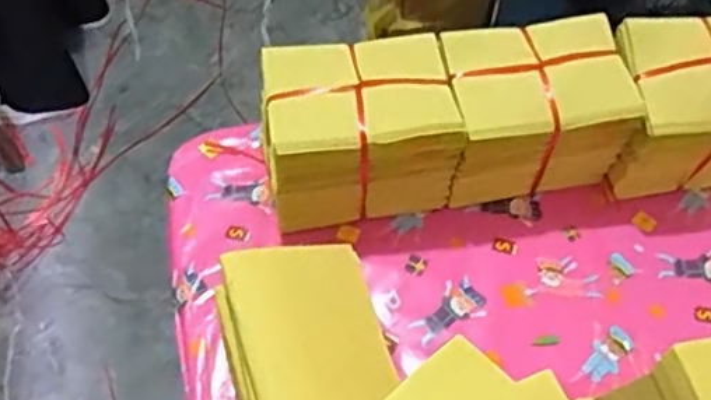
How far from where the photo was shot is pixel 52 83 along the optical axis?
1733 millimetres

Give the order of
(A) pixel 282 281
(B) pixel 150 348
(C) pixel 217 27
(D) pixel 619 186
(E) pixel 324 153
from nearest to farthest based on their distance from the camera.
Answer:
(A) pixel 282 281 → (E) pixel 324 153 → (D) pixel 619 186 → (B) pixel 150 348 → (C) pixel 217 27

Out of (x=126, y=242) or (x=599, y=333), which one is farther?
(x=126, y=242)

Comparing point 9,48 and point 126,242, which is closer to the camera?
point 126,242

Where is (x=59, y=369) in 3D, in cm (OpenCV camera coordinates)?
(-54.6, 31.3, 143.9)

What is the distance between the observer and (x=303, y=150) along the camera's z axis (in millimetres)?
653

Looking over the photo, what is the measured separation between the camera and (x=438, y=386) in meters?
0.49

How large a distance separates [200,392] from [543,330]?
0.31m

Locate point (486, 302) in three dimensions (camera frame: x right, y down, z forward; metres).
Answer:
(0.121, 0.095, 0.726)

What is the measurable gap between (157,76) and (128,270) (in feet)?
1.58

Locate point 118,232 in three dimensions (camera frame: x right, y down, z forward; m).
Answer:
(-0.475, 0.066, 1.567)

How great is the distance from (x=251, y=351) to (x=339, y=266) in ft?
0.31

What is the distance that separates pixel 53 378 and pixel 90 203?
0.36m

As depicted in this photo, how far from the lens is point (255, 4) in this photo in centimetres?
190.7

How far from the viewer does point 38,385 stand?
55.88 inches

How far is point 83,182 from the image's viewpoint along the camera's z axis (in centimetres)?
166.0

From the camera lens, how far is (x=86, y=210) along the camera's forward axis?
159.9 centimetres

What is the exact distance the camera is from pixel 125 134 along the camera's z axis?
169.5cm

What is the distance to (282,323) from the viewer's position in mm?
578

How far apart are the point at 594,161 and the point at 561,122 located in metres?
0.10

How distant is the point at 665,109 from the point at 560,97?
0.298ft

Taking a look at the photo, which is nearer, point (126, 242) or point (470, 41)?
point (470, 41)

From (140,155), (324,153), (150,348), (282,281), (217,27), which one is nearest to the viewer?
(282,281)
